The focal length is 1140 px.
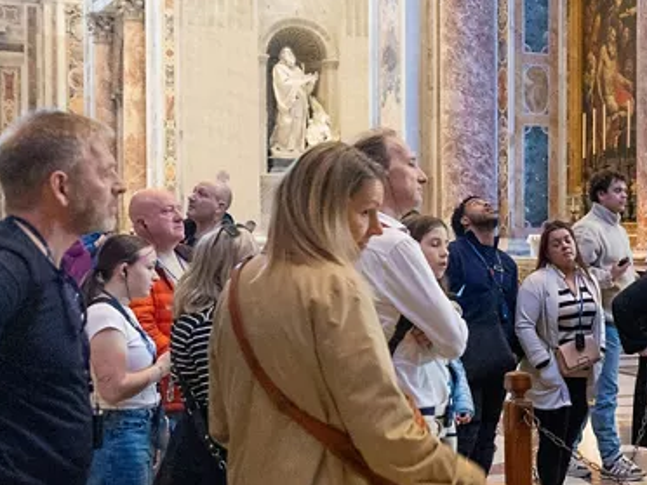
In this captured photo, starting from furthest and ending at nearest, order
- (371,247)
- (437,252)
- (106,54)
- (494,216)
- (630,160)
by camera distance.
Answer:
(106,54)
(630,160)
(494,216)
(437,252)
(371,247)

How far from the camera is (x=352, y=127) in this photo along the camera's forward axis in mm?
19246

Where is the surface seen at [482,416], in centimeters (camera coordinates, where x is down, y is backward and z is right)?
(95, -621, 87)

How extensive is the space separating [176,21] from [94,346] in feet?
48.9

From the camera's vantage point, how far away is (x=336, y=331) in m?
2.52

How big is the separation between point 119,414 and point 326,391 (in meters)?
2.06

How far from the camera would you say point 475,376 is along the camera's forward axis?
6.07 metres

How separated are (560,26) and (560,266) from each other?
10.2 metres

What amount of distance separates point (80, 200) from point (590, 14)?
14.2m

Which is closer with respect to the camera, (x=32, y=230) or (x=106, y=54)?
(x=32, y=230)

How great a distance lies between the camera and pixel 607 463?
715cm

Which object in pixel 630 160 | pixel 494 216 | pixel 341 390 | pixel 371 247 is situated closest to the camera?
pixel 341 390

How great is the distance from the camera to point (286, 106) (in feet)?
63.1

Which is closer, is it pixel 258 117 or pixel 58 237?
pixel 58 237

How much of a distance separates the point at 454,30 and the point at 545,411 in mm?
9554

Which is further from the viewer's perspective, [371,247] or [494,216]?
[494,216]

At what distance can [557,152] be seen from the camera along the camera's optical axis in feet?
52.6

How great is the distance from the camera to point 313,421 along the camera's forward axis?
261 cm

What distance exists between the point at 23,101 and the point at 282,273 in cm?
3193

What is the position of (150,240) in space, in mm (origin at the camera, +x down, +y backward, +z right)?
(-9, -5452, -795)

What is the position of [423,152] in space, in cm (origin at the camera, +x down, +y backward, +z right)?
(-136, -1708, 150)

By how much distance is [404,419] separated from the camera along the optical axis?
2519mm

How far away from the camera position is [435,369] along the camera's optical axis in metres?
3.91
